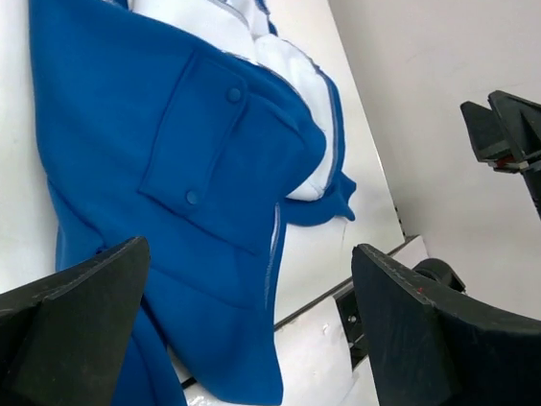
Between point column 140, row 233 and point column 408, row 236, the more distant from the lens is point column 408, row 236.
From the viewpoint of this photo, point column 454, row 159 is 81.2 centimeters away.
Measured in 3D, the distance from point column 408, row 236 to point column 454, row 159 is 20.2 centimeters.
